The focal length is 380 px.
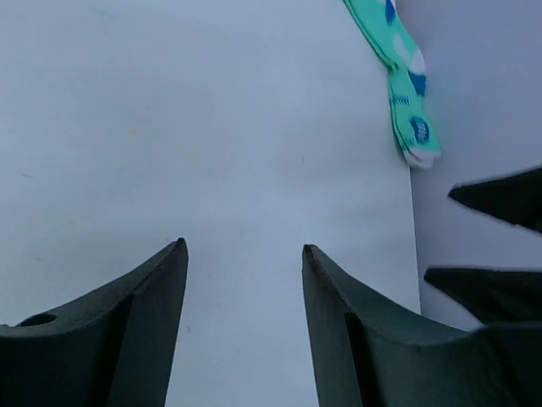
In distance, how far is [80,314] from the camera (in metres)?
0.076

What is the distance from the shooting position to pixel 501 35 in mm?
626

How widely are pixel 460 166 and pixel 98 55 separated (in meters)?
0.609

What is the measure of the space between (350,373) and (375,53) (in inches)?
26.64

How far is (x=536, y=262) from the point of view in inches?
23.45

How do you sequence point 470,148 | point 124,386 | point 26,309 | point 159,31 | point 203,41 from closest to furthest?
1. point 124,386
2. point 26,309
3. point 159,31
4. point 203,41
5. point 470,148

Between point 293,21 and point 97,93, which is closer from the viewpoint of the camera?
point 97,93

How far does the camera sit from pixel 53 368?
0.054 meters

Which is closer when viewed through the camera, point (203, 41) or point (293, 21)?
point (203, 41)

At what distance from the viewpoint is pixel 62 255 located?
1.124 ft

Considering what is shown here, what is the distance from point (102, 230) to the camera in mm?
366

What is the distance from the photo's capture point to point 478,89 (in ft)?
2.157

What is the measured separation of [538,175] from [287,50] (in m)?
0.362

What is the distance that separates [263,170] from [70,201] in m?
0.236

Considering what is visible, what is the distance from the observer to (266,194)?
0.497m

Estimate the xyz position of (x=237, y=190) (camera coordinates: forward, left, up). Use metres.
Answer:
(0.470, 0.042, 0.016)

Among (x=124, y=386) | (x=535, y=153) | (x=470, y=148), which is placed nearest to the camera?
(x=124, y=386)

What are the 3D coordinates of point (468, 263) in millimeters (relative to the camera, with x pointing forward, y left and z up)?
(680, -352, -108)

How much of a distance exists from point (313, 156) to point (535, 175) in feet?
1.016

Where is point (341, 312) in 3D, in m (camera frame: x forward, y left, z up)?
(0.082, -0.015, -0.024)

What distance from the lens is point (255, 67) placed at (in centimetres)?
49.4

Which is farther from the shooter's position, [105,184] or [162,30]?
[162,30]

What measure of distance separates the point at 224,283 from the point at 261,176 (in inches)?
5.70
